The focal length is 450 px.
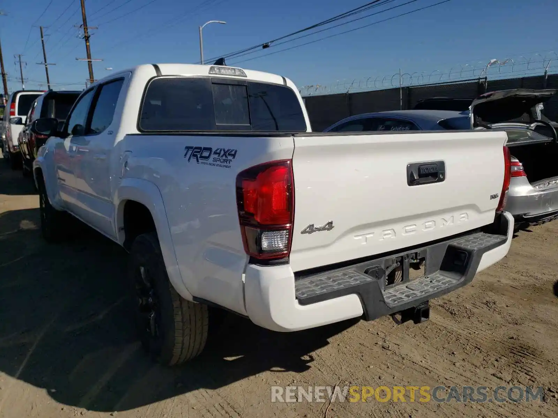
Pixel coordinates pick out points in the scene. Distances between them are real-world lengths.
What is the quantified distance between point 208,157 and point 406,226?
124 cm

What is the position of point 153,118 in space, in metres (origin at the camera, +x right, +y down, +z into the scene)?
(-1.04, -0.75, 3.75)

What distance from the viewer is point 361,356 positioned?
322cm

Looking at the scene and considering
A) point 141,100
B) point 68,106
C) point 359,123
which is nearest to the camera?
point 141,100

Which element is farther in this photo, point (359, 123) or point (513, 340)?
point (359, 123)

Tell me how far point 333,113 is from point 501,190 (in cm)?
1977

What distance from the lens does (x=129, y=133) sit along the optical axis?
3555mm

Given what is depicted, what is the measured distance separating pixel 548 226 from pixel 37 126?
22.1ft

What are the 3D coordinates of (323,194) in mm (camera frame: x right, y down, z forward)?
(224, -75, 2271)

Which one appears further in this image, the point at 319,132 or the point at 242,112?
the point at 242,112

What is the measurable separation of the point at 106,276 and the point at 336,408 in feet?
10.2

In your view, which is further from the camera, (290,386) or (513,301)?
(513,301)

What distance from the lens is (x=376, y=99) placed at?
19.4 meters

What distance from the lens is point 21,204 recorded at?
9.14 meters

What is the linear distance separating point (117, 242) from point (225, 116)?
1.47 metres

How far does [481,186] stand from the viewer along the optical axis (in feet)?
10.1

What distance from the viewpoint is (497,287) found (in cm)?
439

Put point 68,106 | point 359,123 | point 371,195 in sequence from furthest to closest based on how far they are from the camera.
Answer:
point 68,106 → point 359,123 → point 371,195

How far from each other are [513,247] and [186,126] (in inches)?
165

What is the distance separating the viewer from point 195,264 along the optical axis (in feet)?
8.34

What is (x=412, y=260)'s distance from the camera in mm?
2816

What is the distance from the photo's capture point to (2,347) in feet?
11.3

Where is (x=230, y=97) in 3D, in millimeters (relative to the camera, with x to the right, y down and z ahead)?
(-454, -1041, 4219)
